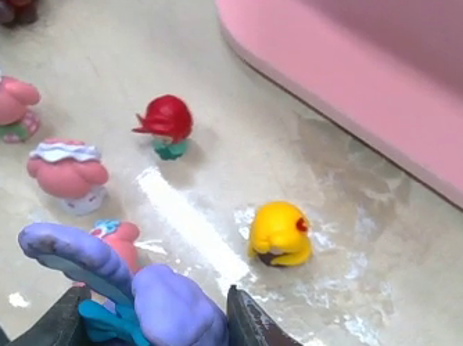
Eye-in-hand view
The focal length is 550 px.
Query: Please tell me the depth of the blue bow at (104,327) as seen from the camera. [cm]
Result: 12.8
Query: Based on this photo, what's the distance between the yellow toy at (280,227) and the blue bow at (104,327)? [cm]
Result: 21.6
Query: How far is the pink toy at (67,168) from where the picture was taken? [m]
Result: 0.366
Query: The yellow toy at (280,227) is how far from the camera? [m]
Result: 0.325
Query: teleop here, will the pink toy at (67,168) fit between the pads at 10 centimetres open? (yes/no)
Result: Yes.
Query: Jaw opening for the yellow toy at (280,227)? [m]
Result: 0.035
